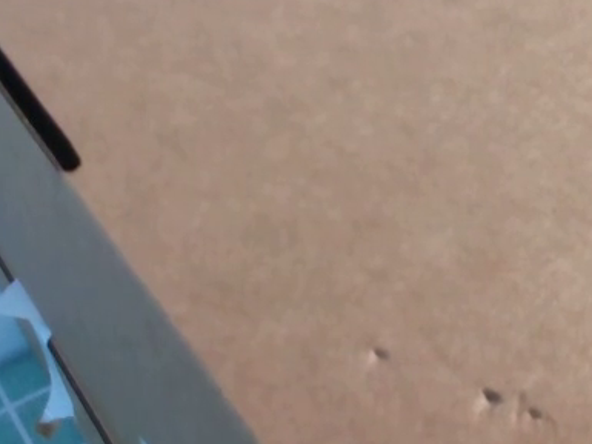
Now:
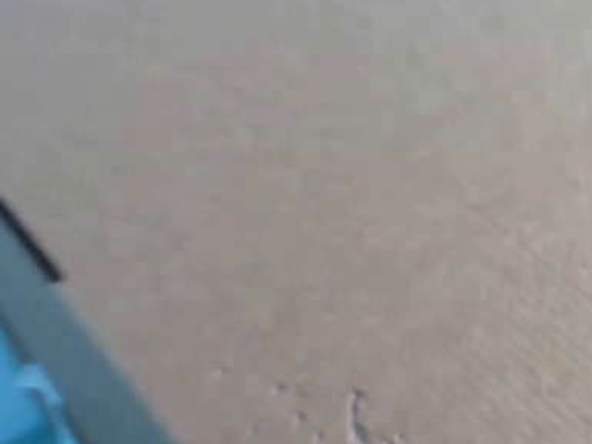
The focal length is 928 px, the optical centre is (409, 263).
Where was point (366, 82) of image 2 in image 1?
out of view
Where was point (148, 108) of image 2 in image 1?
out of view
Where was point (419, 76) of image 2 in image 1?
out of view
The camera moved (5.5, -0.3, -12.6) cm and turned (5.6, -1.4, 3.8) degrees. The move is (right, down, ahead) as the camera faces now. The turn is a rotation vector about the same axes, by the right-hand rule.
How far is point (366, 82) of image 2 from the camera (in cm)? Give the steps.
In image 1: out of view, so can't triangulate
Estimated depth ≈ 36.6 cm
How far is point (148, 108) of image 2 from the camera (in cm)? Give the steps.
In image 1: out of view, so can't triangulate
Estimated depth ≈ 35.4 cm
